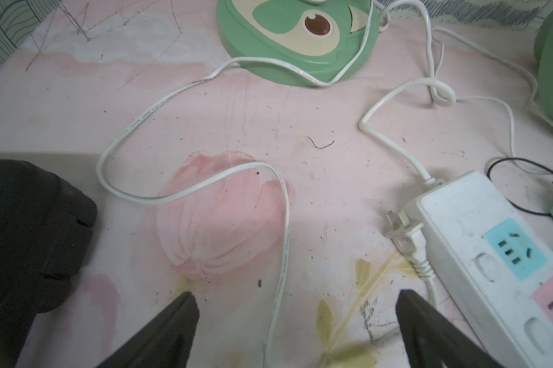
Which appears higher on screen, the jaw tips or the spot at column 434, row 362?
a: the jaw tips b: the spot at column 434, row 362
a

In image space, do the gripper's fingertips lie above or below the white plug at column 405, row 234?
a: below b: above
a

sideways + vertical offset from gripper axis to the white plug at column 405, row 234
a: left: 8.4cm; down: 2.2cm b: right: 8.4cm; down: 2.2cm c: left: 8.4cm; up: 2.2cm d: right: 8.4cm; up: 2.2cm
b

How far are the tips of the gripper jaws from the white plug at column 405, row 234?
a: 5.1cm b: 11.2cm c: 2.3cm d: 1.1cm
b

